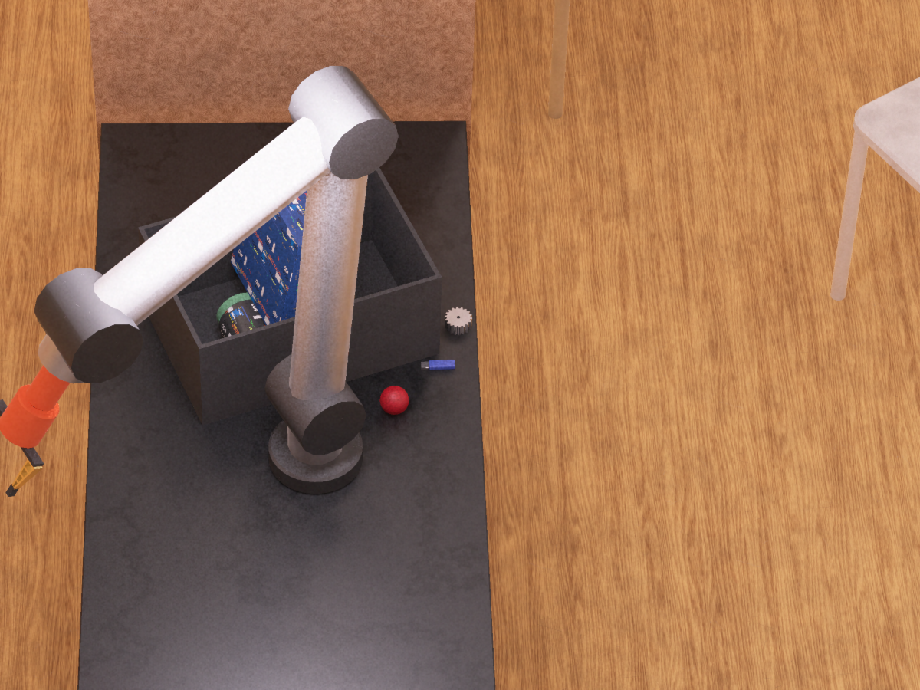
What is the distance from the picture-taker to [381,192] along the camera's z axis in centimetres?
551.9

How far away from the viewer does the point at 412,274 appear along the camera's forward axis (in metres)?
5.49

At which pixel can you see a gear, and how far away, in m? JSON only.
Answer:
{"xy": [458, 321], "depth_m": 5.516}

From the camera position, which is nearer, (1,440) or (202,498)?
(202,498)

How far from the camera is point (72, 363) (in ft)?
15.66

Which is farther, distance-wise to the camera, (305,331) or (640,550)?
(640,550)

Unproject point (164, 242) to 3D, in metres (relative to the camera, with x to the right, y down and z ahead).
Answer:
(-0.389, -0.135, 4.809)

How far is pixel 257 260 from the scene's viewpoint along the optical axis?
5.42m

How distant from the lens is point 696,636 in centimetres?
621.6

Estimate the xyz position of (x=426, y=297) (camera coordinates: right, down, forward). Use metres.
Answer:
(-0.049, -0.070, 5.389)

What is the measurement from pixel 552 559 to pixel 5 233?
1.26 m

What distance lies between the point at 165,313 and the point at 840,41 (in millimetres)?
2215

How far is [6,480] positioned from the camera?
21.019ft

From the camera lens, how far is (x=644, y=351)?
261.60 inches

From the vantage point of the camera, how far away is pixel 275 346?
5328 mm

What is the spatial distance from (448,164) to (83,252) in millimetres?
1225

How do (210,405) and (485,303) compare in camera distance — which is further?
(485,303)

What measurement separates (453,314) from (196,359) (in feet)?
1.44
